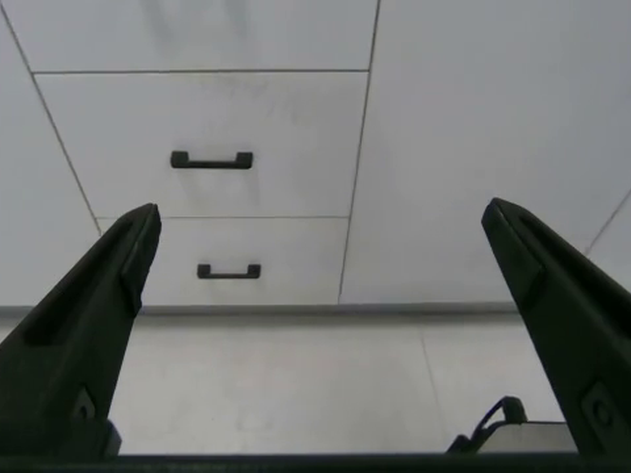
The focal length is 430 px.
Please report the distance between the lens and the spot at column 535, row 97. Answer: Approximately 0.518 m.
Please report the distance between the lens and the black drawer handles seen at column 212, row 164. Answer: Approximately 0.527 m.
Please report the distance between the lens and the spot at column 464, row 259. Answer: Approximately 0.713 m.
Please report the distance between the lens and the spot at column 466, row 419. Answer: Approximately 0.754 m.
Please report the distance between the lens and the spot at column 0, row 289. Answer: Approximately 0.706 m.
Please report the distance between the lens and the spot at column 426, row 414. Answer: Approximately 0.757 m.
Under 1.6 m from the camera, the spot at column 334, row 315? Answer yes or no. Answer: Yes.
